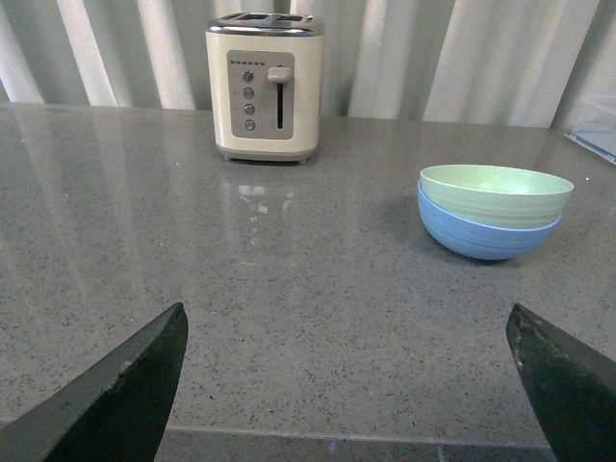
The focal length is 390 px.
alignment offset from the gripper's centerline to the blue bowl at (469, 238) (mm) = 135 to the right and 102 down
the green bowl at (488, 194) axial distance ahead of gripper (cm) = 21.1
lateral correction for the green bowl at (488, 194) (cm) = 14.0 to the right
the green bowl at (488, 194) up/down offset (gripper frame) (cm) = 5.8 down
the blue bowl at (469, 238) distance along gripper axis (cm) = 21.7
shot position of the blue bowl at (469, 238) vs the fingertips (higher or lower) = higher
